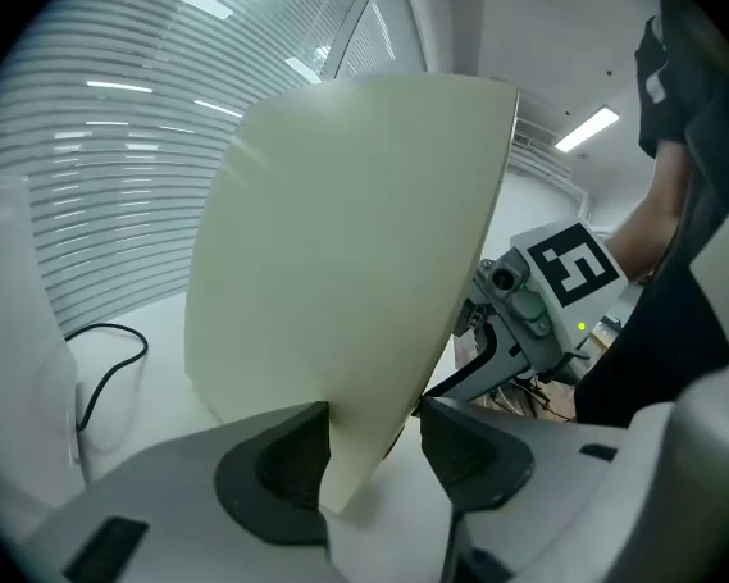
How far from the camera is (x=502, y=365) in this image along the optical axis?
0.116 m

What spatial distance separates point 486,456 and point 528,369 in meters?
0.109

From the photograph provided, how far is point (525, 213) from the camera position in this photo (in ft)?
9.679

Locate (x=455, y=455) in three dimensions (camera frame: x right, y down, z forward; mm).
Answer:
(36, 65, 57)

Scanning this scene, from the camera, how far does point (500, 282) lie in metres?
0.129

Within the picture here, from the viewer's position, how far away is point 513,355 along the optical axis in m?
0.118

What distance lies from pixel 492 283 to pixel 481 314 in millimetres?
31

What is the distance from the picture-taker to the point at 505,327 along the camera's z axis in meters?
0.127

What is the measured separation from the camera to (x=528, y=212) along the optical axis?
292.5 centimetres

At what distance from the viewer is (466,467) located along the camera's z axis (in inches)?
1.90

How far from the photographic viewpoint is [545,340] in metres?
0.109

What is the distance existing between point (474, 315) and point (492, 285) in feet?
0.114

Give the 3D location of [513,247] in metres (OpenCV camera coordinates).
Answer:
(0.112, -0.035, 0.123)

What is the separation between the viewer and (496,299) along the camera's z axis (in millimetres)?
135

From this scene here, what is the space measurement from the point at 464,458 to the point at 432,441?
28 millimetres

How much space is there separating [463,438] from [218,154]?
0.603m

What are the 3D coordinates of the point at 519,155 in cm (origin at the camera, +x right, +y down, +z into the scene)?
(267.5, -244.0, 244.0)
